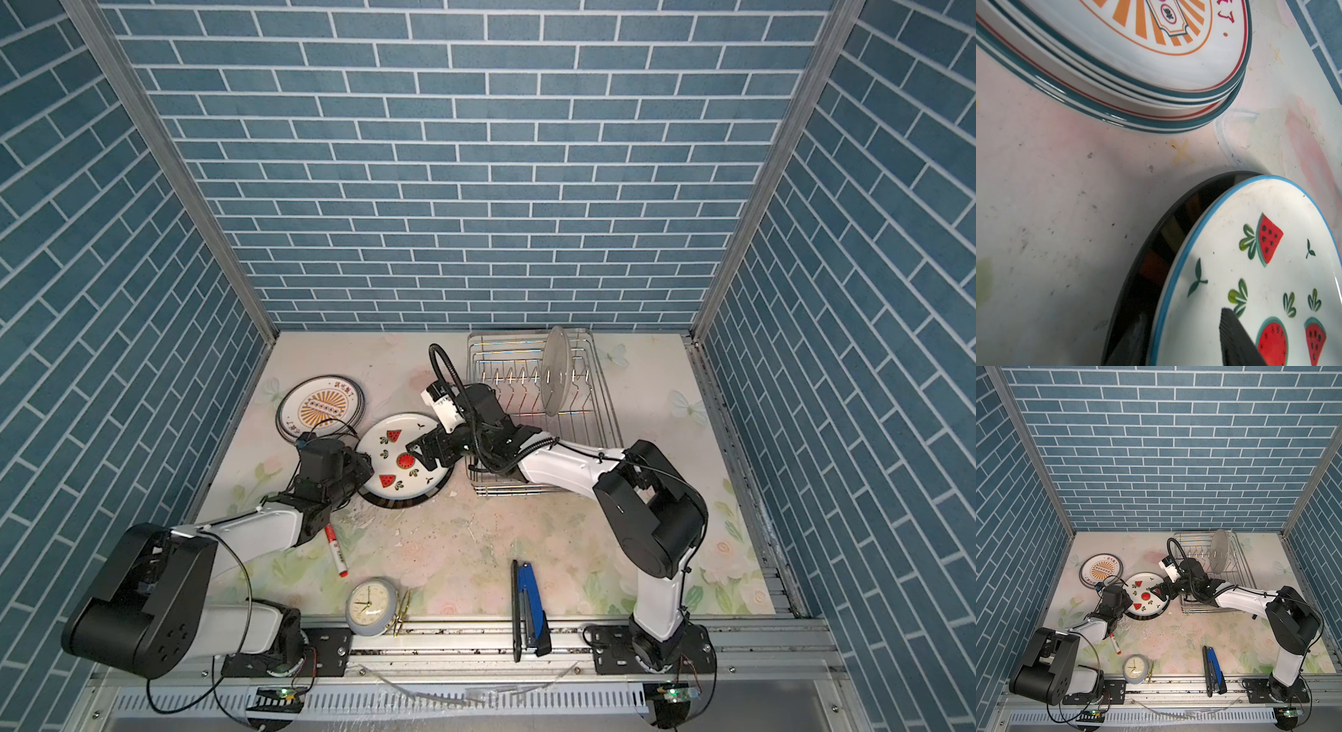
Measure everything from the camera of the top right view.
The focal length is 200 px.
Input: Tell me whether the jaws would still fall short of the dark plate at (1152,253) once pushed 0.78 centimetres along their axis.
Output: Yes.
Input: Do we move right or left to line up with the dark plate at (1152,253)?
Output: left
